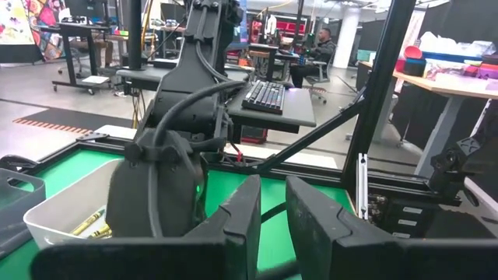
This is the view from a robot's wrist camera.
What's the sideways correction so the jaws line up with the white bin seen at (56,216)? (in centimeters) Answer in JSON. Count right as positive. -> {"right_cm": -31.4}
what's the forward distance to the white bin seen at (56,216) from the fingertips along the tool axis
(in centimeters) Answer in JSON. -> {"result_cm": 22.7}
